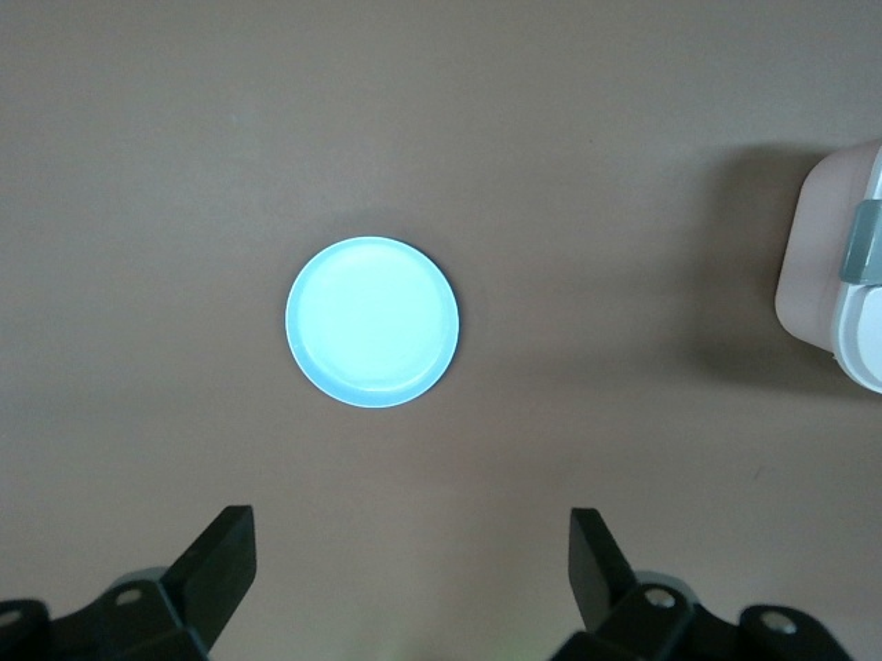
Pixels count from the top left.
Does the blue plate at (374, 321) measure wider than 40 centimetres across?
no

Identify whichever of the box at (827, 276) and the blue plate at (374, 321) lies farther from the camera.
the blue plate

